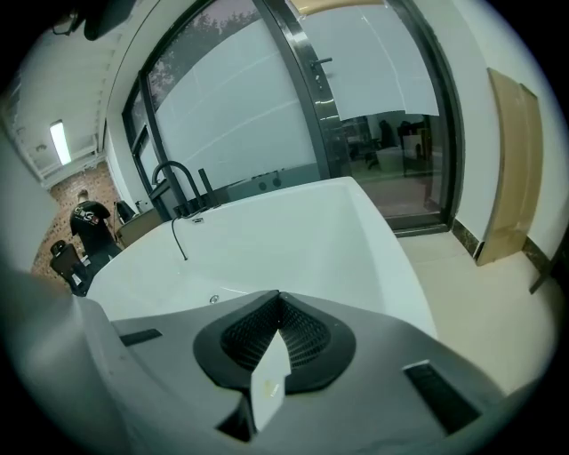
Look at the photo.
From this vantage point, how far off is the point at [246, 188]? 105.4 centimeters.
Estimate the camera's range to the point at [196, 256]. 75.4 centimeters.
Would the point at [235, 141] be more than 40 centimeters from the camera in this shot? Yes.
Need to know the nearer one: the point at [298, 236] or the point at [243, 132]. The point at [298, 236].
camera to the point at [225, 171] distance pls 103.1 centimeters.
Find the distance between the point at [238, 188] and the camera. 108.0 centimeters.
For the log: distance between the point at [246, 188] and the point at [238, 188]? 8.2 centimeters.
